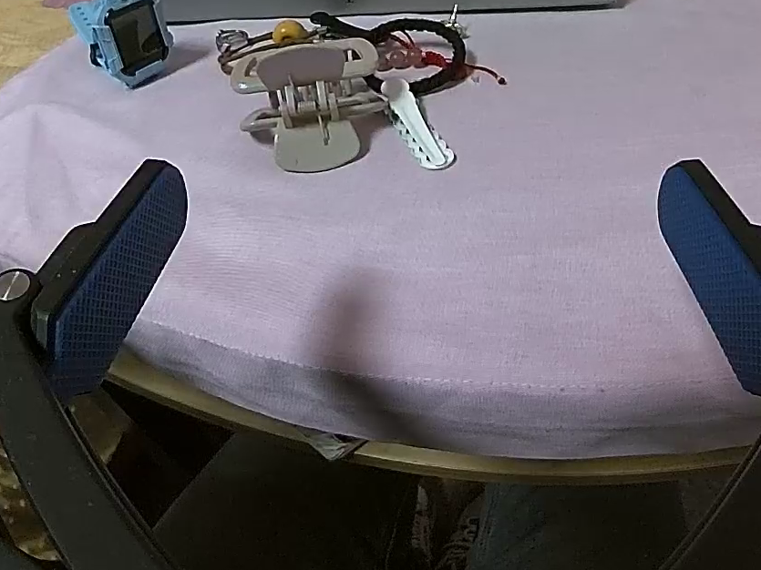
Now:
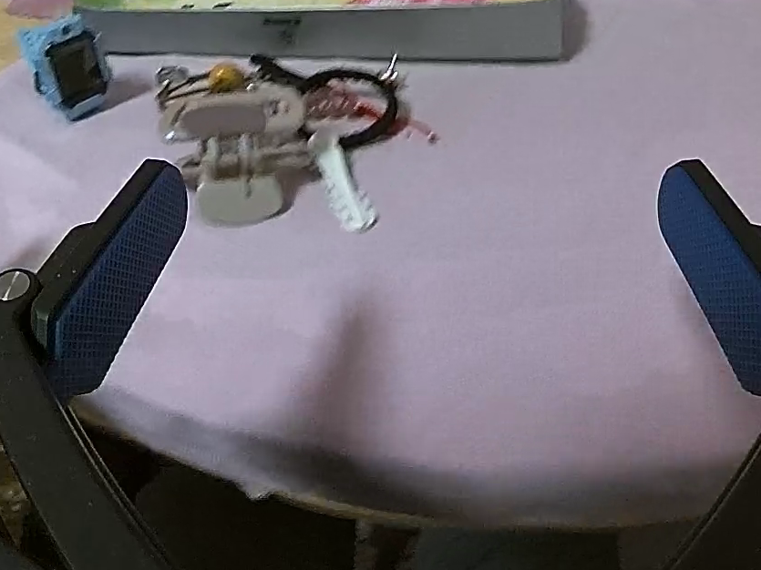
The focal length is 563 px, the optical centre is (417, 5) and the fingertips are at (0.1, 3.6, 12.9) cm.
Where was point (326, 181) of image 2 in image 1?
[401, 124]
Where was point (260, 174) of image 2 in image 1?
[336, 120]
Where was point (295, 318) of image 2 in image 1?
[373, 260]
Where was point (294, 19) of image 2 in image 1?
out of view
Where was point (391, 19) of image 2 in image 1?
out of view
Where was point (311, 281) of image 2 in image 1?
[389, 224]
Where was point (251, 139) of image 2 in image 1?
[327, 86]
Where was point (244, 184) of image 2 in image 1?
[322, 130]
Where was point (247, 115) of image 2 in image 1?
[323, 62]
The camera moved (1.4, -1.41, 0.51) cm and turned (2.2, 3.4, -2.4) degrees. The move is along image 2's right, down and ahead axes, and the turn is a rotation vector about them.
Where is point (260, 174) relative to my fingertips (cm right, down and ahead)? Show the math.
Same point in image 1: (336, 120)
Lens distortion: too large to triangulate
Depth ≈ 20.2 cm
Right of the camera ≈ -6.0 cm
Down from the camera ≈ 6.5 cm
Offset = (right, down, depth) - fingertips = (-6.0, 6.5, 20.2) - (0.1, 3.6, 12.9) = (-6.1, 2.9, 7.3) cm
Between the fingers? no
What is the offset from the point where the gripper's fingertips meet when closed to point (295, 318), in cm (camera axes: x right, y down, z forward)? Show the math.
Same point in image 1: (373, 260)
Lens distortion: too large to triangulate
Depth ≈ 15.0 cm
Right of the camera ≈ -3.7 cm
Down from the camera ≈ 9.6 cm
Offset = (right, down, depth) - fingertips = (-3.7, 9.6, 15.0) - (0.1, 3.6, 12.9) = (-3.8, 6.0, 2.1) cm
Between the fingers? no
